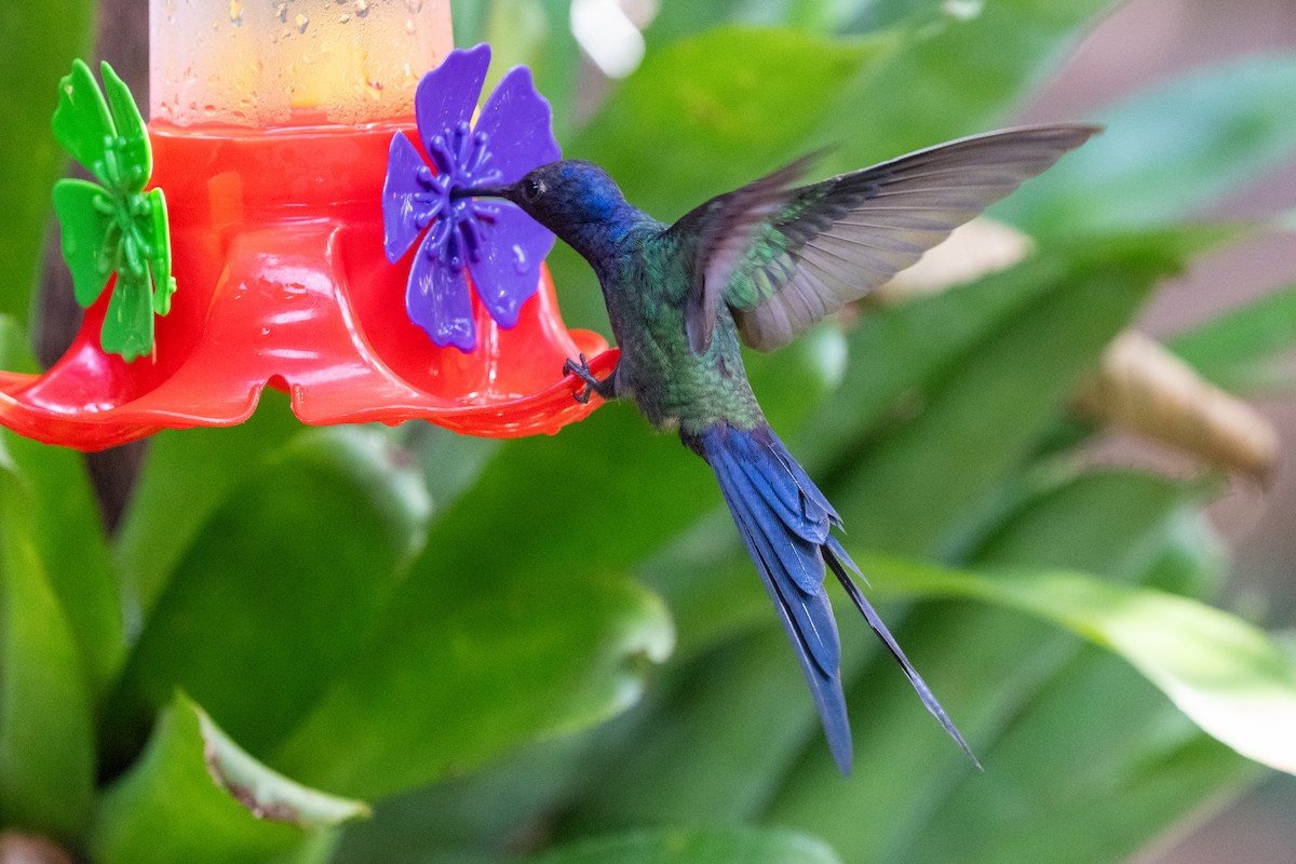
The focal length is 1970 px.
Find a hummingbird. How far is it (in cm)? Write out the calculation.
Location: (766, 306)
Endpoints: (771, 176), (844, 772)
Apparent size = √((844 - 771)² + (772 - 176)²) = 600 px
Real size ≈ 11.8 cm
Distance from the camera = focal length · real size / apparent size = 1970 · 11.8 / 600 = 38.7 cm
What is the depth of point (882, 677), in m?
0.602
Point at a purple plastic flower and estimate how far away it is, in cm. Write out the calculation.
Location: (468, 220)
Endpoints: (455, 345), (481, 44)
Apparent size = √((481 - 455)² + (345 - 44)²) = 302 px
Real size ≈ 6.0 cm
Distance from the camera = focal length · real size / apparent size = 1970 · 6.0 / 302 = 39.1 cm
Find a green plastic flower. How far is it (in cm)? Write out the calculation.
Location: (112, 210)
Endpoints: (79, 59), (136, 355)
Apparent size = √((136 - 79)² + (355 - 59)²) = 301 px
Real size ≈ 5.6 cm
Distance from the camera = focal length · real size / apparent size = 1970 · 5.6 / 301 = 36.7 cm
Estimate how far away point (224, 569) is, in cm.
45.0
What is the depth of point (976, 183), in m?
0.368
